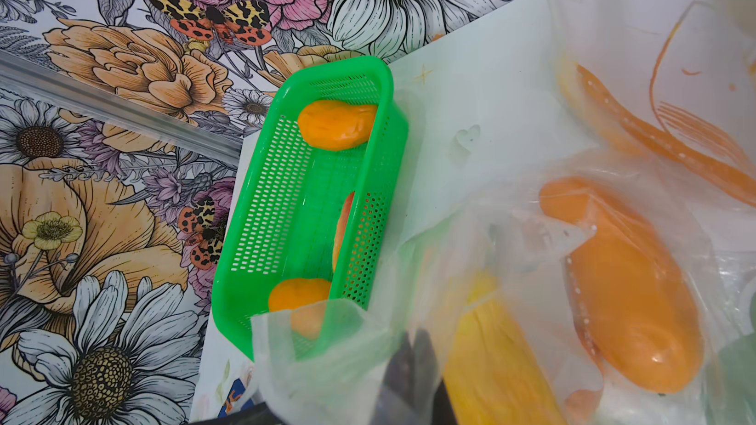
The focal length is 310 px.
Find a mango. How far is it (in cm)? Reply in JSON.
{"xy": [334, 123], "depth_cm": 45.9}
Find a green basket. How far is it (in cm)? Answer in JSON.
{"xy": [301, 181], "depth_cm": 53.5}
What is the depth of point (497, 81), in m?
0.39
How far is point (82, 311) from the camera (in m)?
0.51
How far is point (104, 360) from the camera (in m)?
0.52
